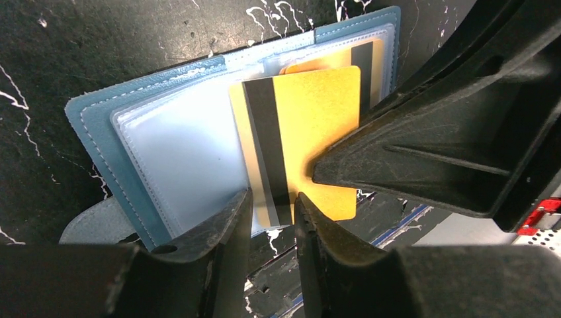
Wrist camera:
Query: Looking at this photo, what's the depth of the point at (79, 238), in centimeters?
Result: Depth: 11.6 cm.
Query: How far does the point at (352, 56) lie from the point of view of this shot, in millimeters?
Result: 134 mm from the camera.
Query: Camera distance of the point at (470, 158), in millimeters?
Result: Maybe 117 mm.
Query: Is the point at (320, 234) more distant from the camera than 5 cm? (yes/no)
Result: yes
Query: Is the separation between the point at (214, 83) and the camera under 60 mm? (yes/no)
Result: no
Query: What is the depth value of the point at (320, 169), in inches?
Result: That's 5.3 in.
